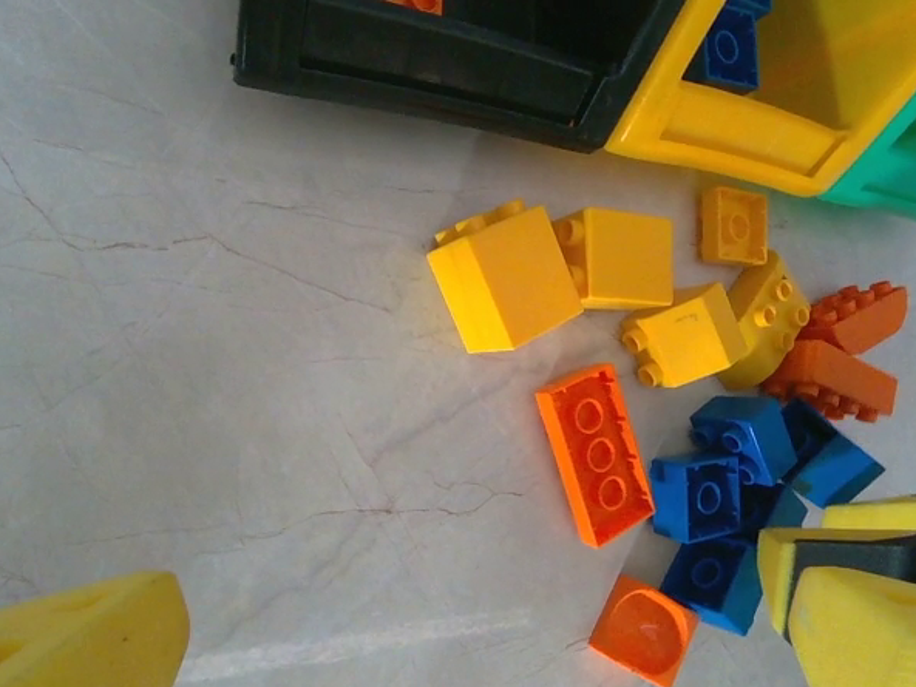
1. If the robot shifts sideways to the camera's right, does it go toward or away from the small orange brick at <646, 632>?
toward
2. Plotting raw top-origin pixel (x, y) centers on a standard y-up chart, which point sits nearer the chart's bottom, the long orange brick at <595, 453> or the small orange brick at <646, 632>?
the long orange brick
